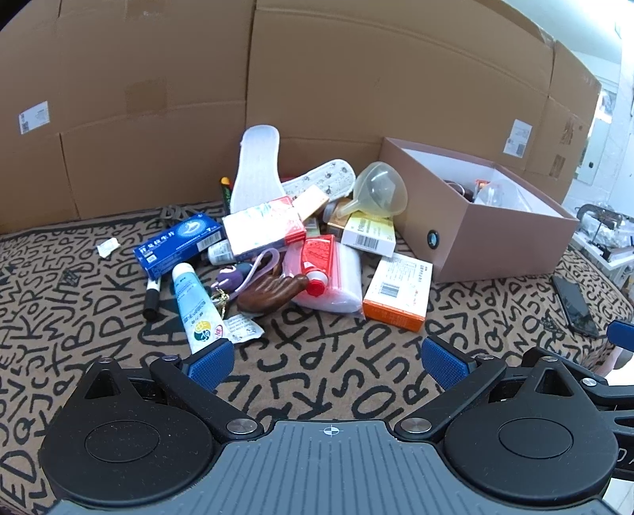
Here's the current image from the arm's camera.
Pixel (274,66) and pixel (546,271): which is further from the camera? Pixel (546,271).
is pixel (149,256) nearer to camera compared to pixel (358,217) Yes.
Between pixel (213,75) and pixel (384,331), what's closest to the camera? Pixel (384,331).
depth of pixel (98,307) Approx. 26.9cm.
